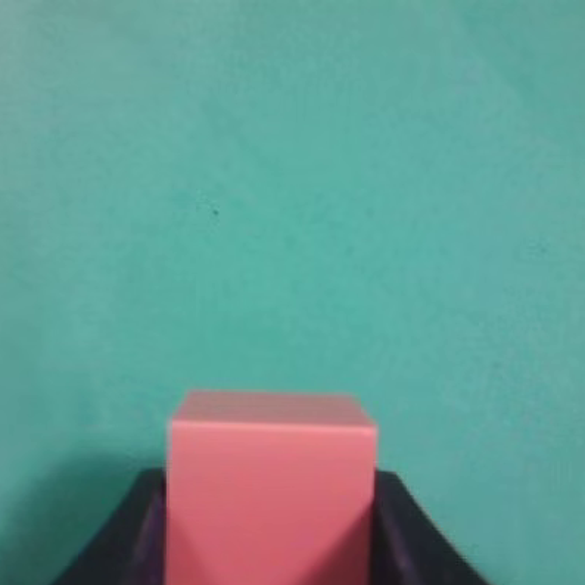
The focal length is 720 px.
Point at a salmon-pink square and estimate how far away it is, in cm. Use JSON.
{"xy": [271, 470], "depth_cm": 11.0}
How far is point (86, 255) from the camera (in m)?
0.18
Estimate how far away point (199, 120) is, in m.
0.18
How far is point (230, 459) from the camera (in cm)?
11.0
